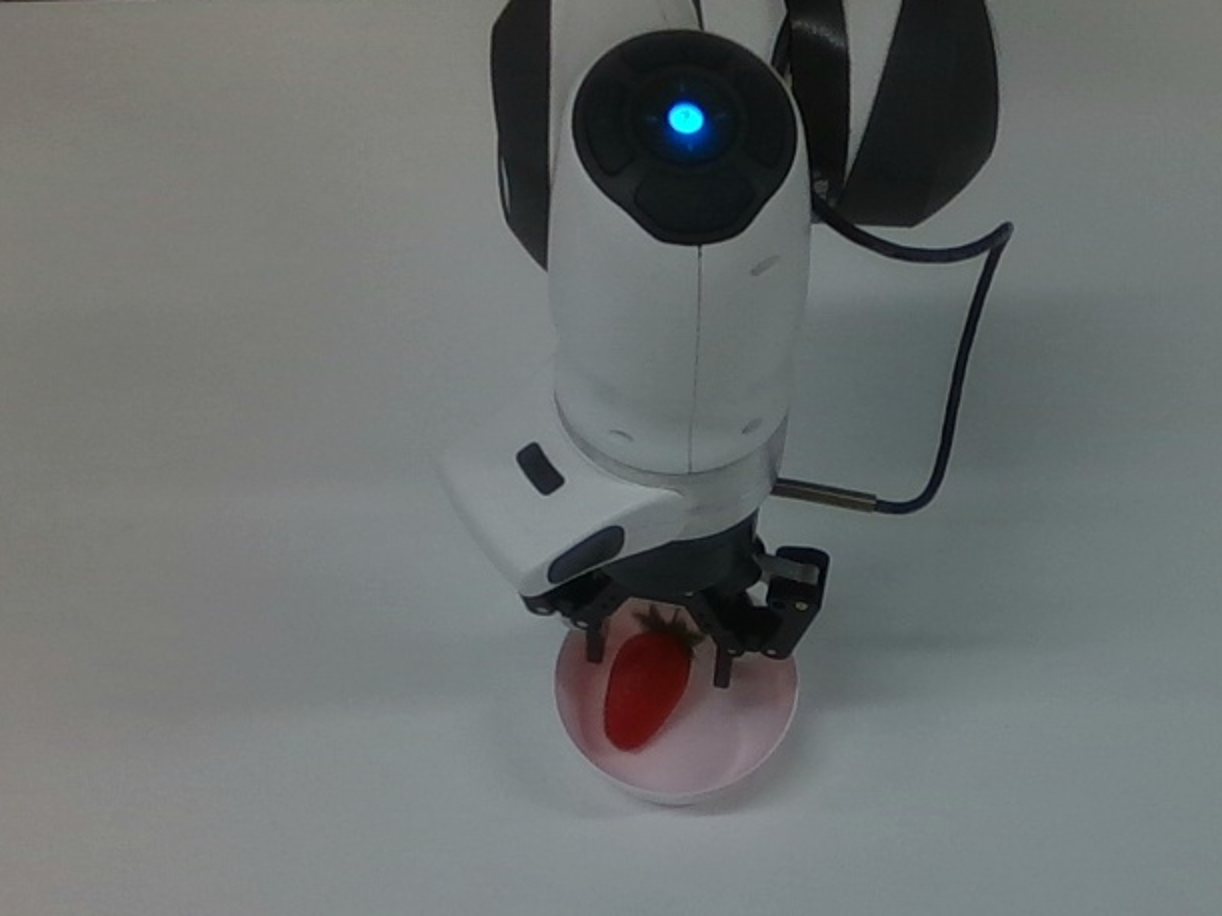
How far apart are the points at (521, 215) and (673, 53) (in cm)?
9.7
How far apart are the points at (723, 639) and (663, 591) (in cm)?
8.6
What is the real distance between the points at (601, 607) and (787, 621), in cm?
8.2
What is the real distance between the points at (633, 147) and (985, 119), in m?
0.159
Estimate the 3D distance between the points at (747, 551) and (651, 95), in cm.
23.0
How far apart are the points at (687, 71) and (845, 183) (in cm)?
10.5
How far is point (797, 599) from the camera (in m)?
0.758
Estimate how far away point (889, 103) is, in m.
0.611
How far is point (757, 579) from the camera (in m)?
0.754
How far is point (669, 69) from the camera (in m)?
0.539
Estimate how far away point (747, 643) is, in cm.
80.8
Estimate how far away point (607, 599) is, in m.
0.770
